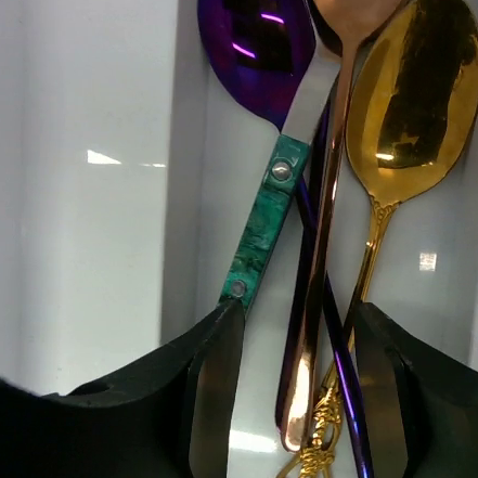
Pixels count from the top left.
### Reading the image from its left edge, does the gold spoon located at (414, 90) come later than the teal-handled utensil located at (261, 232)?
yes

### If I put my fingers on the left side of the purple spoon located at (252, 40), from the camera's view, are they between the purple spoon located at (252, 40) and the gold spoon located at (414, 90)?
no

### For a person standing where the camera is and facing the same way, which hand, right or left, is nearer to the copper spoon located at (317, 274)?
right

